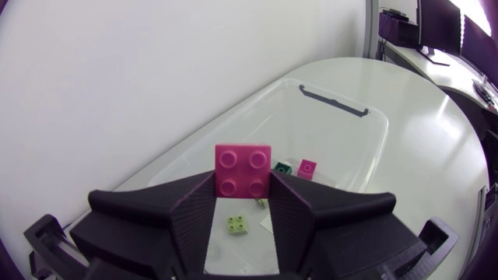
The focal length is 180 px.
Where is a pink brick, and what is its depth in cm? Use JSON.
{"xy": [243, 159], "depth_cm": 9.6}
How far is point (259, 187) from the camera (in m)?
0.096
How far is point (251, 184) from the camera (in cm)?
9.5
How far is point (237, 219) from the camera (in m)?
0.275
